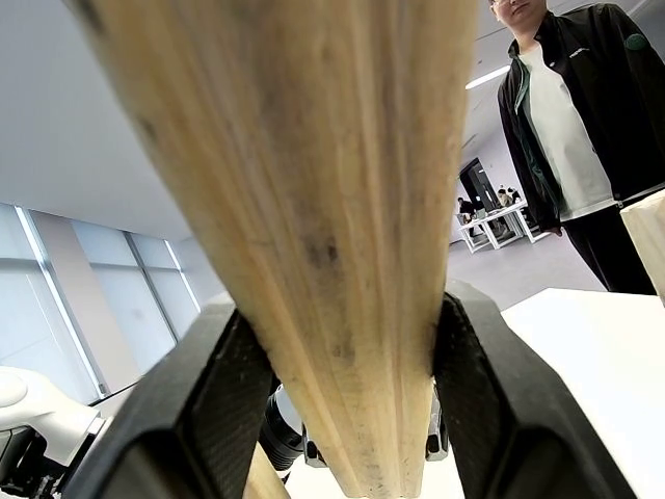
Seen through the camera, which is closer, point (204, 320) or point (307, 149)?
point (307, 149)

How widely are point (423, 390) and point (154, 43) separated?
0.09 m

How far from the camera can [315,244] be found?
54mm

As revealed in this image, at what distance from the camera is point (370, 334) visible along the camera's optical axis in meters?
0.07

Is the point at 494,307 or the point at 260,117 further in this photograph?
the point at 494,307

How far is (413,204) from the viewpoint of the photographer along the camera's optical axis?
55 mm

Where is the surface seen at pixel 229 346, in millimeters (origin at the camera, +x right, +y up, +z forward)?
(-23, -16, 63)

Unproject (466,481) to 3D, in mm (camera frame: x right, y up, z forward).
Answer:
(25, -45, 66)

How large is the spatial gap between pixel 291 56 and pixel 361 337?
50mm

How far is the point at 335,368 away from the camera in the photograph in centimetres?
7.2

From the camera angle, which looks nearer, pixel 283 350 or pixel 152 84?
pixel 152 84

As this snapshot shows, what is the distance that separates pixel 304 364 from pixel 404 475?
0.07 m

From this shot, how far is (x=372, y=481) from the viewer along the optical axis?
113mm

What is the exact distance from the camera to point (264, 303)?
0.06 metres

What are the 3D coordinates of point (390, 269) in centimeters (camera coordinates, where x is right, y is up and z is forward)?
(0.9, -0.1, 5.9)

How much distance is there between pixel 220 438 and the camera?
0.06 metres

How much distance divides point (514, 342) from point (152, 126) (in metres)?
0.07

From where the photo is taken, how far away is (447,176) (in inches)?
2.17

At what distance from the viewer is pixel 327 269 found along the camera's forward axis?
5.7cm

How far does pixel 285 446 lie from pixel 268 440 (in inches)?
0.63

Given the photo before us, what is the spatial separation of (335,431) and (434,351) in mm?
39
